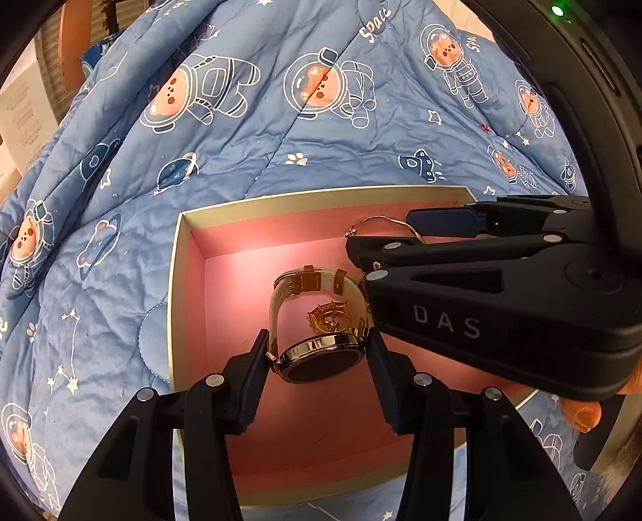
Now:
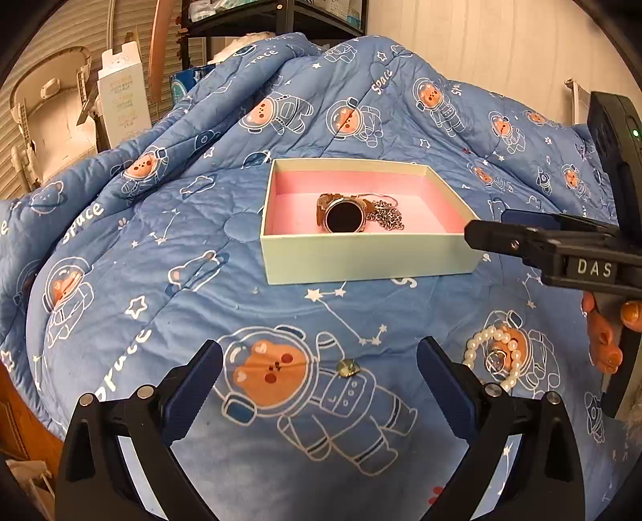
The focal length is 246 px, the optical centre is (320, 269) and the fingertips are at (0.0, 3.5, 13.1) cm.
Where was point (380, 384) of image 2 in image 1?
out of view
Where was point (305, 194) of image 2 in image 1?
[252, 254]
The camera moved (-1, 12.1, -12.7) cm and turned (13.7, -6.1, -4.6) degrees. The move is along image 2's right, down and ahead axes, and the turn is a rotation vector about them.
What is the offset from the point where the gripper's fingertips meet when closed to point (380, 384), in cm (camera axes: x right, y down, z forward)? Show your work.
In image 1: out of view, so can't triangulate
Estimated depth ≈ 14.0 cm
Right of the camera ≈ 3.8 cm
Down from the camera ≈ 7.3 cm
From the fingertips = (right, down, depth) − fingertips = (3.8, 7.3, 14.0) − (0.0, 3.5, 13.1) = (3.8, 3.8, 0.9) cm
Is that point where the fingertips would close? no
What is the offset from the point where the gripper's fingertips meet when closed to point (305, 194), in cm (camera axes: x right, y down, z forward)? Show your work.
In image 1: (252, 254)
Lens distortion: small
Without the rotation = (252, 254) rotated by (-13.7, 6.1, 4.6) degrees = (278, 309)
Shift in y = 309 − 194 = 115 px
Pixels from centre = 309 − 269 = 40 px
Depth = (focal length × move down − pixels from centre × move ahead) / shift = (246 × 12.1 − 40 × (-12.7)) / 115 = (2976.6 − (-508)) / 115 = 3484.6 / 115 = 30.3 cm
Right of the camera ≈ -2.0 cm
Down from the camera ≈ -9.6 cm
From the fingertips = (right, down, depth) − fingertips = (-2.0, -9.6, 30.3) − (0.0, 3.5, 13.1) = (-2.0, -13.1, 17.2) cm
Is that point where the fingertips would close? no
